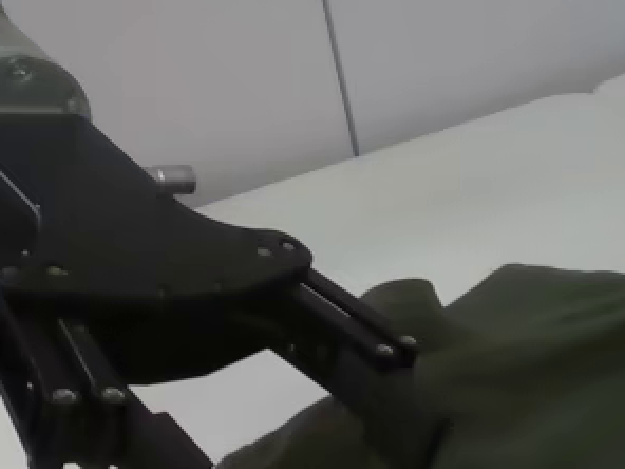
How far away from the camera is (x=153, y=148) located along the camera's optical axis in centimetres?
83.8

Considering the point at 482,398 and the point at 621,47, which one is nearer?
the point at 482,398

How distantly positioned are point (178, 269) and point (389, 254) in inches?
15.74

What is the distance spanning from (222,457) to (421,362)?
0.093m

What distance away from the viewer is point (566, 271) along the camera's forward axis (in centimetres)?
62.2

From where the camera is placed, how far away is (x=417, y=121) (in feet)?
2.923

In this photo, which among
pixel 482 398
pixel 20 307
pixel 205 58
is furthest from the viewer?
pixel 205 58

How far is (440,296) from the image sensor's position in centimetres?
63.3

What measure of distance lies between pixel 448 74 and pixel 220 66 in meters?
0.164

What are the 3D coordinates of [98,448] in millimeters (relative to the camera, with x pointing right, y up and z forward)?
(-45, -45, 266)

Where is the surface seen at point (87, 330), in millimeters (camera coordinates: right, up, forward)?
(-50, -22, 286)

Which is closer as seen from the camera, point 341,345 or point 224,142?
point 341,345

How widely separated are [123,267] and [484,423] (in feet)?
0.779

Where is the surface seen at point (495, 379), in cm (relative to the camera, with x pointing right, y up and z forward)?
(7.4, -5.9, 51.8)

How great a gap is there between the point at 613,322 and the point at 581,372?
0.042 meters

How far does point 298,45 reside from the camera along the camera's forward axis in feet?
2.759

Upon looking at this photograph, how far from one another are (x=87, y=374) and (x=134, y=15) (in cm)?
56.3

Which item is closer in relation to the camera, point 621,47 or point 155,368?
point 155,368

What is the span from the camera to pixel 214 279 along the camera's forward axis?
0.305m

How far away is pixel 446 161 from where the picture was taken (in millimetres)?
818

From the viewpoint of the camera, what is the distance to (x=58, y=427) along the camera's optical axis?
0.261 meters

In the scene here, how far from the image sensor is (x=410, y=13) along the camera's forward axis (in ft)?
2.814

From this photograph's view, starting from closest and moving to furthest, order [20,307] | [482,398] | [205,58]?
[20,307], [482,398], [205,58]
